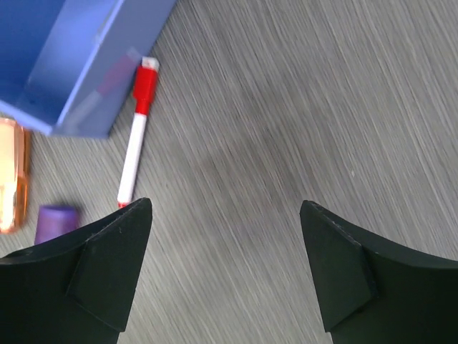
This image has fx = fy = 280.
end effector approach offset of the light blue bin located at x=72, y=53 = 119 mm.
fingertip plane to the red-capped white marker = 100 mm.
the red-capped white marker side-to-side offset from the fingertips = 57 mm to the left.
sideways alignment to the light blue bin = 116 mm to the left.
